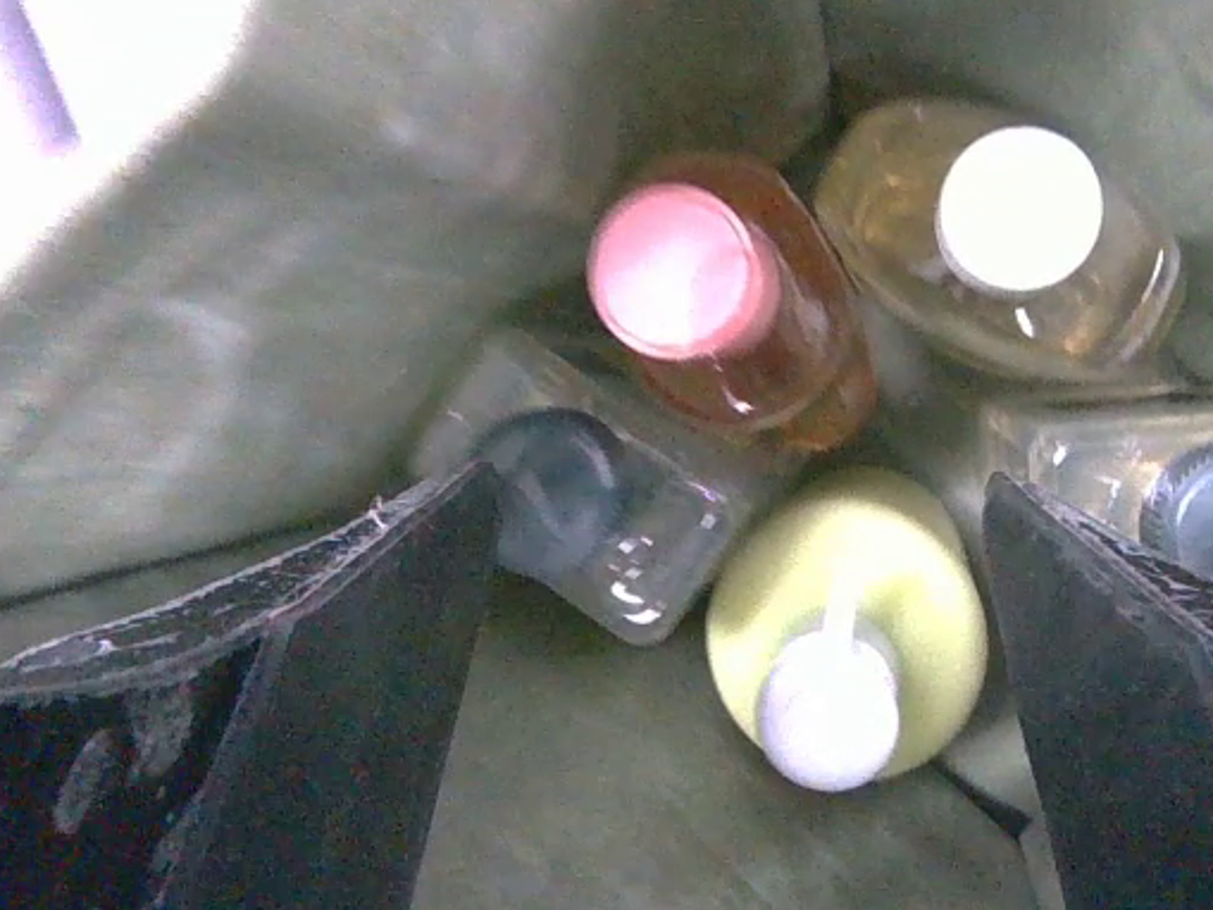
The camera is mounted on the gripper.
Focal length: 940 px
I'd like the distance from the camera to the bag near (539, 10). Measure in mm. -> 126 millimetres
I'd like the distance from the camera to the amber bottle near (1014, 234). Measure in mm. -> 178 millimetres
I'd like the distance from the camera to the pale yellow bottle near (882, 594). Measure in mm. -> 237 millimetres
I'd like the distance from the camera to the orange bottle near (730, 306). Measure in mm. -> 164 millimetres
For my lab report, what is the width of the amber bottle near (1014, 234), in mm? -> 87 millimetres
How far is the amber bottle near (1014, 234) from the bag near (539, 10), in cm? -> 9.7 centimetres
